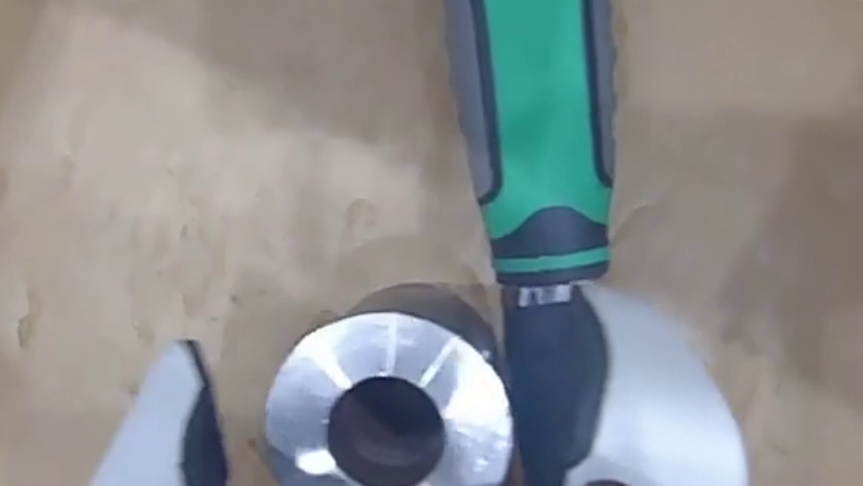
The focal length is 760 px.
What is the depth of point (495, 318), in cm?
16.1
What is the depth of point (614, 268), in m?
0.158
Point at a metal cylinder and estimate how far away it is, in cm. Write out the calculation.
Location: (387, 407)
Endpoints: (267, 451), (507, 392)
Size in the image = sqrt((507 - 267)^2 + (451 - 392)^2) = 247 px
True size ≈ 4.1 cm
Depth = focal length * true size / size in the image = 760 * 4.1 / 247 = 12.6 cm
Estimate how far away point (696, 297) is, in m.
0.157
